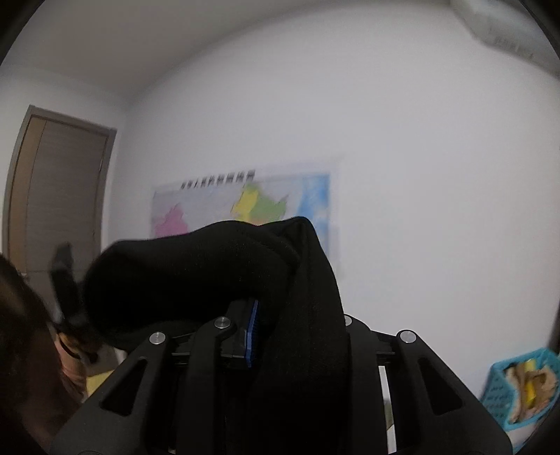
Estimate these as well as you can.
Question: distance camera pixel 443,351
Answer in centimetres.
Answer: 40.6

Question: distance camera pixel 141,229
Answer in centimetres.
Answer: 99.6

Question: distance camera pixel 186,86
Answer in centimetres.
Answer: 96.8

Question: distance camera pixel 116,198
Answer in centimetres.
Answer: 120.4

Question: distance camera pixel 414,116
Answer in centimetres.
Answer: 49.9

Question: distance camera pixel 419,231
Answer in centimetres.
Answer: 48.3

